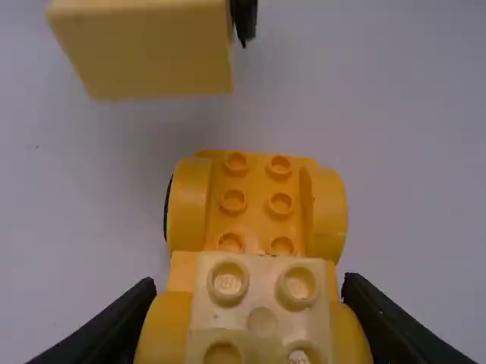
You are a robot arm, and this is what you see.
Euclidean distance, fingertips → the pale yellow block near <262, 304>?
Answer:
It measures 2.7 cm.
